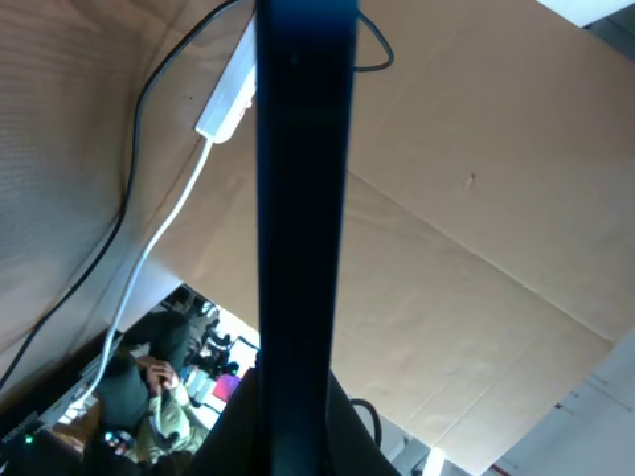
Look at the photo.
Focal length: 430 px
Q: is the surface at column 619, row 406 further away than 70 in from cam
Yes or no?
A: yes
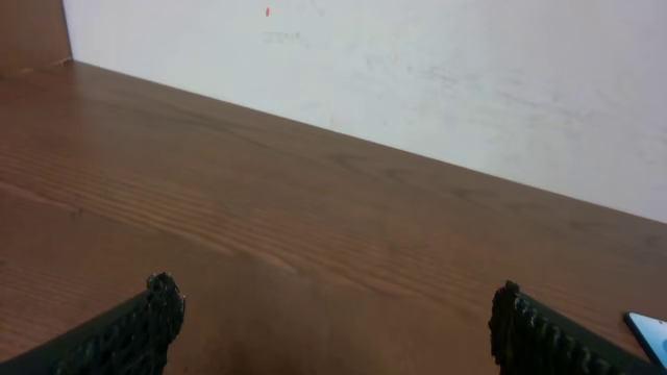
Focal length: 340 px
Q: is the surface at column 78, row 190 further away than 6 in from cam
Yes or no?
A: yes
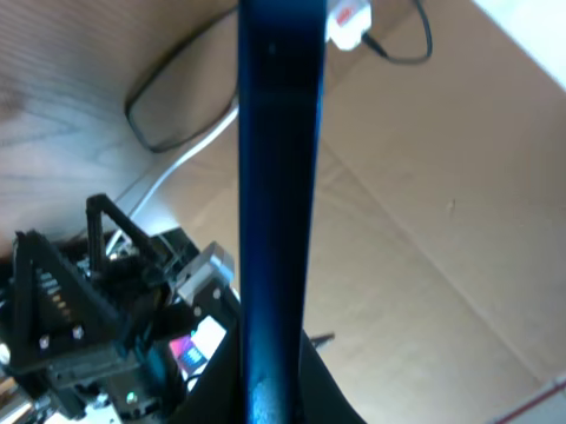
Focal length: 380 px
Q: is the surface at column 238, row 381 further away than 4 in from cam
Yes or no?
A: no
